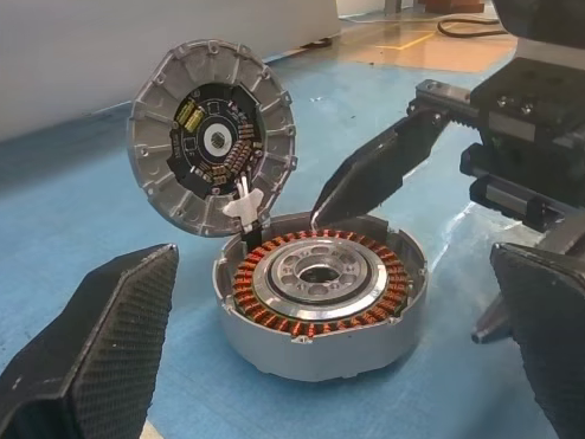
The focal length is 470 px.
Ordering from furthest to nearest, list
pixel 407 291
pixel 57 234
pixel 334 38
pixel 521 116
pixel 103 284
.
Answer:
pixel 334 38, pixel 57 234, pixel 407 291, pixel 521 116, pixel 103 284

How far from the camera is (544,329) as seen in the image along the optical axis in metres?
0.08

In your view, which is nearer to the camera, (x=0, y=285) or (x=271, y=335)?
(x=271, y=335)

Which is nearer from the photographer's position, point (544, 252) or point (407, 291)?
point (544, 252)

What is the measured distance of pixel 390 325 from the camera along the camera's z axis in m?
0.18

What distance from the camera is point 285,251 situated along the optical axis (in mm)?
223

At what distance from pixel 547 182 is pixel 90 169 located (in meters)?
0.37

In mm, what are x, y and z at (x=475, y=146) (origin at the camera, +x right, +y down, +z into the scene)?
(82, -33, 210)

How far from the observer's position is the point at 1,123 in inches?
19.15

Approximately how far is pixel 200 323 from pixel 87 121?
419 mm

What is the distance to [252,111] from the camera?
23.5 cm

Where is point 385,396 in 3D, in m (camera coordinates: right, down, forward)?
(0.037, 0.072, 0.190)

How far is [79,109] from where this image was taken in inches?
21.70

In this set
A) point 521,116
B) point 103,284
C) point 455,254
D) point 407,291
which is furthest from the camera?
point 455,254

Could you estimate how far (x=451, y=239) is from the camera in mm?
283

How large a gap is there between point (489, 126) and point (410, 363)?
10.5 centimetres

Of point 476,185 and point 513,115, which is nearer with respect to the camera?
point 513,115

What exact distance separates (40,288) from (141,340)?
22.5 cm

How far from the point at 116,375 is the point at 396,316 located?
138 millimetres

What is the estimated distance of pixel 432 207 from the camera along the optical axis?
1.038ft

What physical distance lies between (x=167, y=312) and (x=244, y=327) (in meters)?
0.09

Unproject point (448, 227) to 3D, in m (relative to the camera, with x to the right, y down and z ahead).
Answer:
(0.097, 0.005, 0.294)

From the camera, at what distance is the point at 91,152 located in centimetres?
46.5
